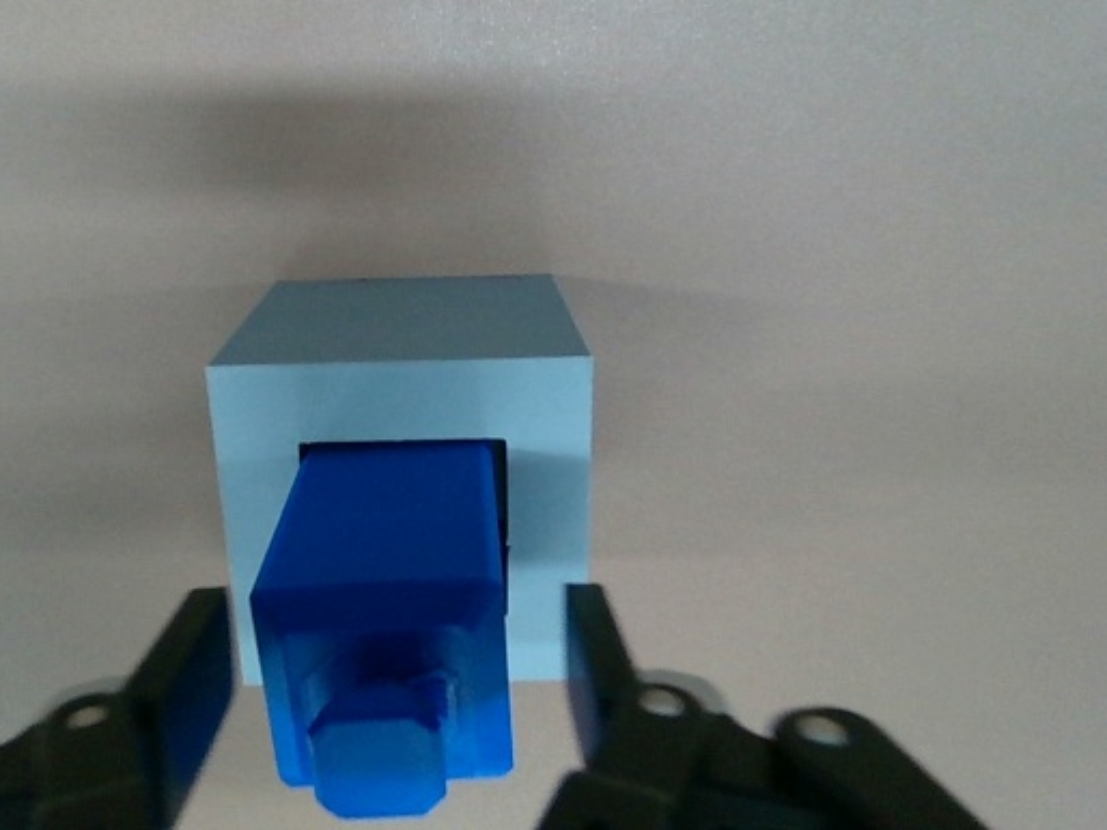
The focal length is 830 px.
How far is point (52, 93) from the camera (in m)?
0.249
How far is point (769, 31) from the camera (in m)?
0.245
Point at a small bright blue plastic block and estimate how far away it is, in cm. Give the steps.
Position in the image: (382, 591)
Endpoints: (257, 632), (503, 626)
Apparent size = √((503 - 257)² + (632 - 626)²) = 246 px
Actual size ≈ 4.3 cm
Depth = focal length × actual size / apparent size = 830 × 4.3 / 246 = 14.5 cm
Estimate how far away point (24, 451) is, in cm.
28.4
